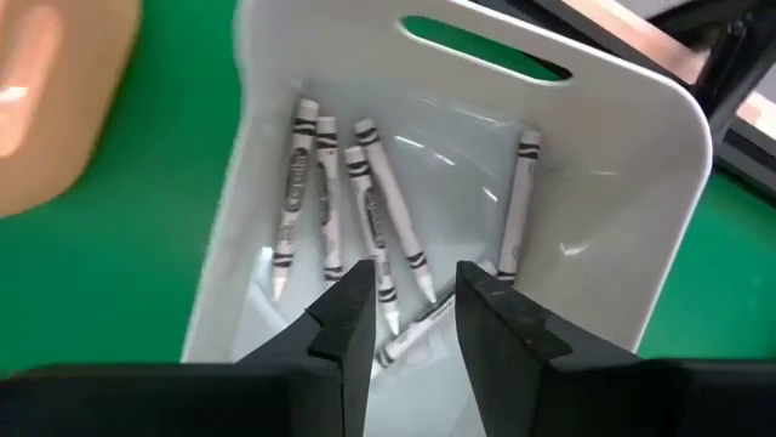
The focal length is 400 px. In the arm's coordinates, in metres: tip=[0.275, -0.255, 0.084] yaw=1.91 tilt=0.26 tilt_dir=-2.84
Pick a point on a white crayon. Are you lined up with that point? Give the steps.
White crayon: pixel (367, 135)
Where the gripper would land: (407, 238)
Offset right in the image ≈ -0.018 m
Offset up in the image ≈ 0.048 m
Image right, in the arm's axes = (cos(yaw), sin(yaw)) = (cos(1.91), sin(1.91)) = (-0.333, 0.943)
Image up, in the arm's axes = (-sin(yaw), cos(yaw)) = (-0.943, -0.333)
Move = offset right · image right + offset up · image up = -0.018 · (-0.333, 0.943) + 0.048 · (-0.943, -0.333) = (-0.039, -0.033) m
Target = tip + move = (0.275, -0.255) + (-0.039, -0.033) = (0.236, -0.288) m
Length of the move = √((-0.039)² + (-0.033)²) = 0.051 m
Lined up (within 0.02 m)? 0.051 ≥ 0.02, so no
